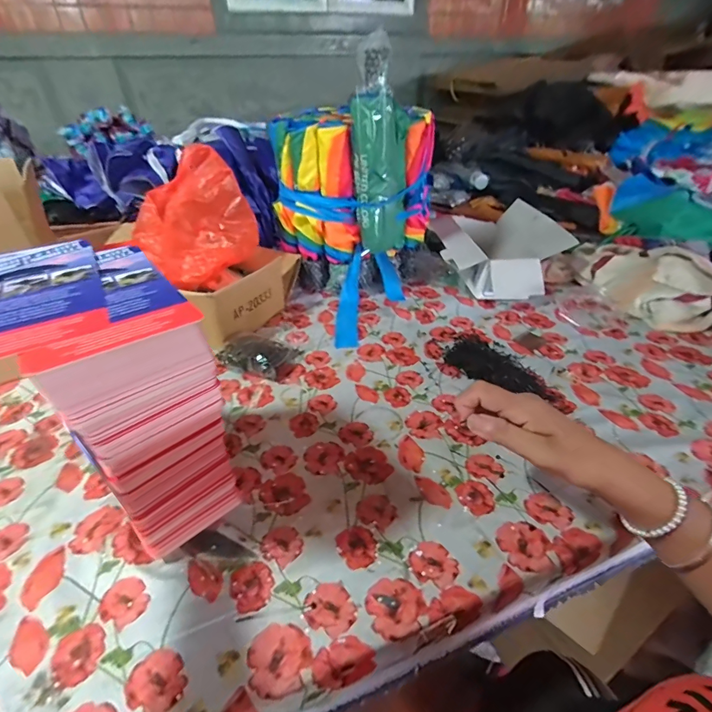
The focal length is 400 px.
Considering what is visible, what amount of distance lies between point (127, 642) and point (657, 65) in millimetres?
2583

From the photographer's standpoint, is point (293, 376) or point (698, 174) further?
point (698, 174)

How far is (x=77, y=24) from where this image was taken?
199.1 cm

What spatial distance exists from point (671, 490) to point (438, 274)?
56.2cm

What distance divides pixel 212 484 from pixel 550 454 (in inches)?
11.48

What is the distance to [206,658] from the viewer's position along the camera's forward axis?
1.002ft

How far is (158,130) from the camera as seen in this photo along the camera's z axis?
2189 millimetres

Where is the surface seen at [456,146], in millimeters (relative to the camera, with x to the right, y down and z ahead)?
(327, -681, 1307)

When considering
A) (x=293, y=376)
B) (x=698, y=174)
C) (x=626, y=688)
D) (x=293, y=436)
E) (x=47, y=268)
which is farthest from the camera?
(x=698, y=174)

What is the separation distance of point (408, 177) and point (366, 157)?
9.9 centimetres

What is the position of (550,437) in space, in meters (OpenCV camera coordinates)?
(0.146, 0.061, 0.300)

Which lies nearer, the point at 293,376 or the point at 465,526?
the point at 465,526

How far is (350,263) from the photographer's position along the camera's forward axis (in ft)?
2.485

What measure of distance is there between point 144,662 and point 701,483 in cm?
54.1

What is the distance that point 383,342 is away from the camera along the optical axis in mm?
659

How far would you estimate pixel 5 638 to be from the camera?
0.319m

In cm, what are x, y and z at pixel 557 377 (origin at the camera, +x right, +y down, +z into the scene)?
(28.2, 3.1, 56.1)

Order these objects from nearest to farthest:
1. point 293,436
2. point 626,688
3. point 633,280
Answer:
1. point 293,436
2. point 633,280
3. point 626,688

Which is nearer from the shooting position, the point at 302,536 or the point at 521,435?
the point at 521,435

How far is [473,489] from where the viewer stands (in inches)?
16.53

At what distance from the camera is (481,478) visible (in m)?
0.431

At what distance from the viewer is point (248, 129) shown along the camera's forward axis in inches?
44.36

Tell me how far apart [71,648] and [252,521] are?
0.159 m
